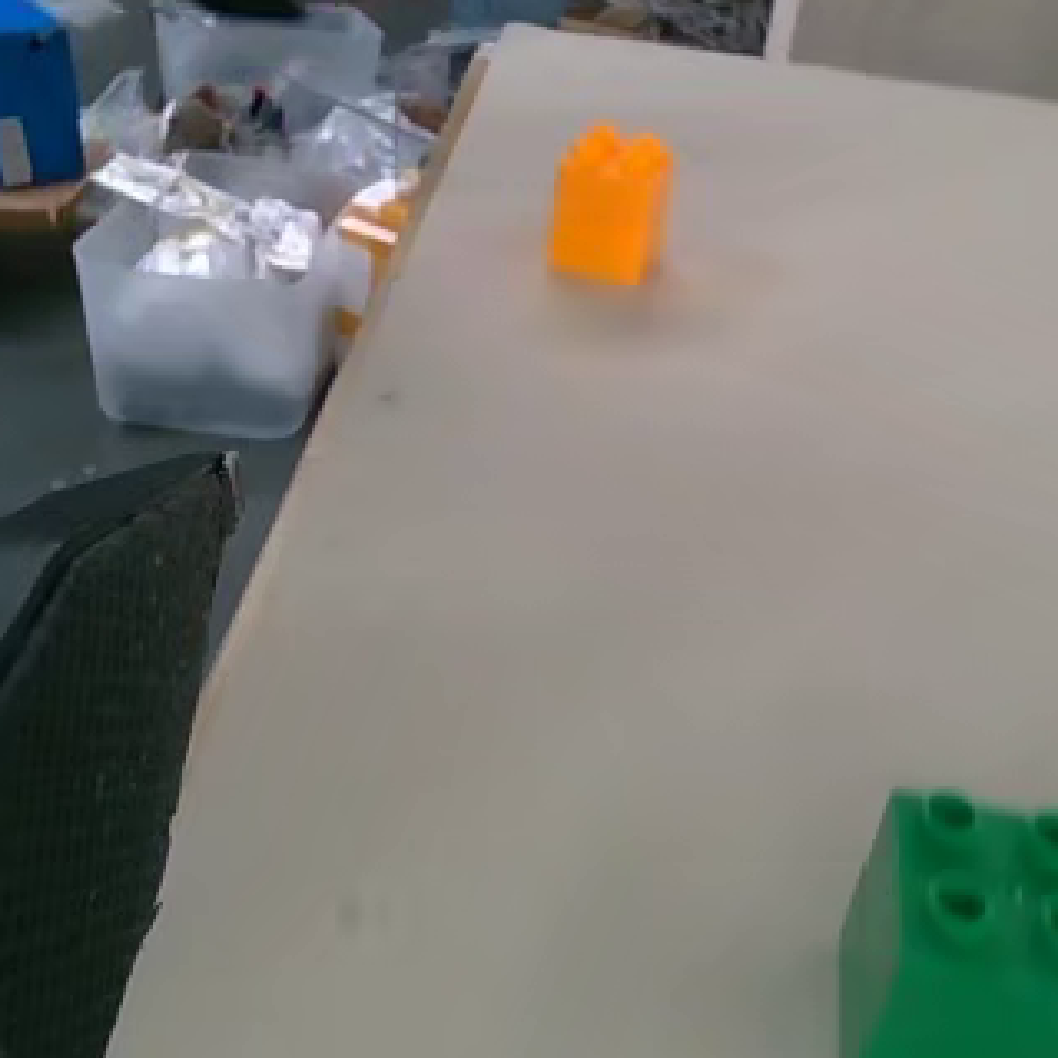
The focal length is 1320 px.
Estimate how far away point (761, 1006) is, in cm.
20.8
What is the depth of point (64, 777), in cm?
7.0
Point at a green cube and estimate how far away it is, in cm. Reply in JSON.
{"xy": [980, 966], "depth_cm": 17.6}
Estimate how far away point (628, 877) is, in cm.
22.6
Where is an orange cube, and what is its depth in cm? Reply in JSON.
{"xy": [605, 220], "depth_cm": 42.2}
